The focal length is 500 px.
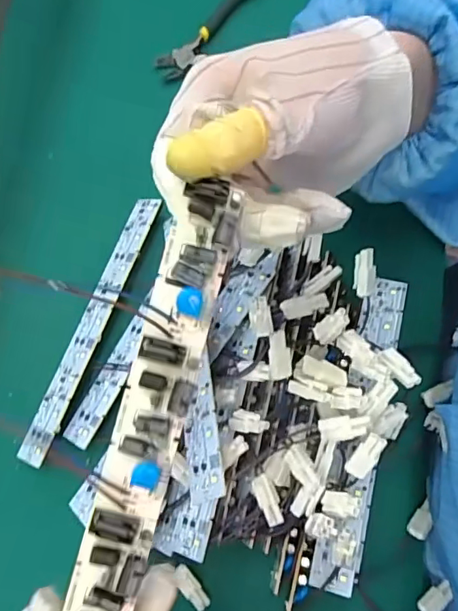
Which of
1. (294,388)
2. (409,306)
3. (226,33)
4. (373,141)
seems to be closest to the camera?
(373,141)

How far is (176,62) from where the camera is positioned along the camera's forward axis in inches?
15.89

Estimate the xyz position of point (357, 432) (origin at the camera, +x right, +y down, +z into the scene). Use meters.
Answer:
(0.064, 0.063, 0.250)

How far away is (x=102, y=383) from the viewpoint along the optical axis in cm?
32.0

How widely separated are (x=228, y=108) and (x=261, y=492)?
191mm

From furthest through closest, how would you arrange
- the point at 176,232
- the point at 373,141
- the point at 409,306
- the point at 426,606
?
the point at 409,306
the point at 426,606
the point at 373,141
the point at 176,232

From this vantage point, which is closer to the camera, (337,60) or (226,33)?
(337,60)

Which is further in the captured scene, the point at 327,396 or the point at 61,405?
the point at 61,405

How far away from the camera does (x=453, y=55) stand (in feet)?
0.790

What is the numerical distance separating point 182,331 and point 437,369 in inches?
8.95

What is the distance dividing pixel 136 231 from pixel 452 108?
202 millimetres

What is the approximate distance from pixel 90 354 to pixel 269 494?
5.60 inches

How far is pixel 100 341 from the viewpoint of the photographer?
1.074ft

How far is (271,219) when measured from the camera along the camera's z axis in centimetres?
20.3

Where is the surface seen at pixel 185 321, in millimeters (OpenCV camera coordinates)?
(-16, 6, 189)

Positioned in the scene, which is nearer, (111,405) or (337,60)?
(337,60)

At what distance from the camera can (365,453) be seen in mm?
244

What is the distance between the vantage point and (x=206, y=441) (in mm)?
260

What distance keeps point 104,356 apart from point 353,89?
0.213 meters

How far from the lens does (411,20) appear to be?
0.820ft

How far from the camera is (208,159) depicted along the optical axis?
18.6 centimetres

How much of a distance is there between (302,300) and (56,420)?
0.550 ft

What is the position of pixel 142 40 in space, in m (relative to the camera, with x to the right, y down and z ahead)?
(-0.094, -0.286, 0.558)
